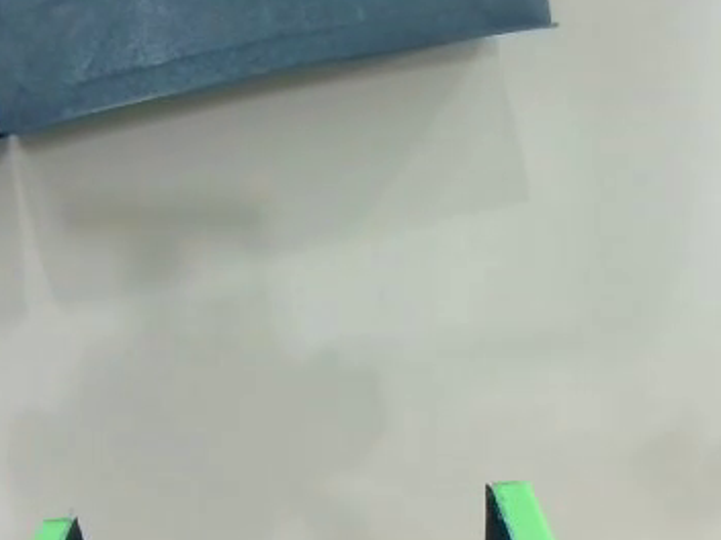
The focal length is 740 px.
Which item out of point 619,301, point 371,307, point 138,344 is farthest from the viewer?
point 619,301

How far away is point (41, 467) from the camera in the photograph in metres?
0.291

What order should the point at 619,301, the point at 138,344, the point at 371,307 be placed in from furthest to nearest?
the point at 619,301, the point at 371,307, the point at 138,344

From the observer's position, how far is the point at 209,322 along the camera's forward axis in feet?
1.013

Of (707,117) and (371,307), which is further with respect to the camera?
(707,117)

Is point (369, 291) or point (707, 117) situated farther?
point (707, 117)

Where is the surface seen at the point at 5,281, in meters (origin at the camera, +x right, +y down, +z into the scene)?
(-0.149, 0.004, 0.289)

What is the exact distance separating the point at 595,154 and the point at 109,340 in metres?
0.244

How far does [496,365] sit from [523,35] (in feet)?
0.520

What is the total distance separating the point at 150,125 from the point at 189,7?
0.248 ft

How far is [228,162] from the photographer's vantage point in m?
0.312

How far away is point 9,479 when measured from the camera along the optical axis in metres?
0.287

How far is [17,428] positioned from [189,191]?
0.127 meters

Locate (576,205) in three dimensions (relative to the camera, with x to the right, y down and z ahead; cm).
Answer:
(10.5, -3.2, 34.9)

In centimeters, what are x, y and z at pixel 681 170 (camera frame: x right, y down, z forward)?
(16.9, -5.3, 36.5)

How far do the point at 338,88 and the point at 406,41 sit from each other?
6.4 centimetres

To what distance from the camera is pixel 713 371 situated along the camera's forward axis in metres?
0.368

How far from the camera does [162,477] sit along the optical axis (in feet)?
0.993

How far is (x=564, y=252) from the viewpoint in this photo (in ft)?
1.140

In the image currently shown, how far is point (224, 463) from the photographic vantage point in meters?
0.309

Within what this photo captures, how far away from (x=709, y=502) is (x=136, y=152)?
13.59 inches

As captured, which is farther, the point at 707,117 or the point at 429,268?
the point at 707,117

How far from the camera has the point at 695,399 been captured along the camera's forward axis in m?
0.365
